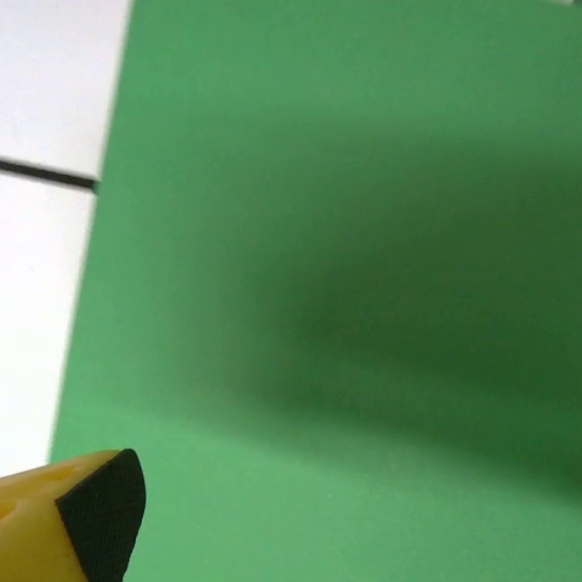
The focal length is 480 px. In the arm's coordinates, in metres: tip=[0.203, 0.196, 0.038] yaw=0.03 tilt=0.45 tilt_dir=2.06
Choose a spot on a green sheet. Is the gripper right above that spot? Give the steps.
Green sheet: at (417, 255)
Spot straight below the gripper: (393, 424)
Gap right in the picture: about 0.007 m
Gap up in the picture: about 0.043 m
Picture right, in the arm's axes = (cos(yaw), sin(yaw)) = (cos(0.03), sin(0.03)) = (1.000, 0.030)
Picture up, in the arm's axes = (-sin(yaw), cos(yaw)) = (-0.030, 1.000)
Move = gap right * picture right + gap up * picture up = 0.007 * (1.000, 0.030) + 0.043 * (-0.030, 1.000) = (0.006, 0.043) m
Goal = tip + move = (0.203, 0.196) + (0.006, 0.043) = (0.209, 0.239) m
Length of the move = sqrt(0.006^2 + 0.043^2) = 0.043 m
Lined up (within 0.02 m)? 0.043 >= 0.02, so no
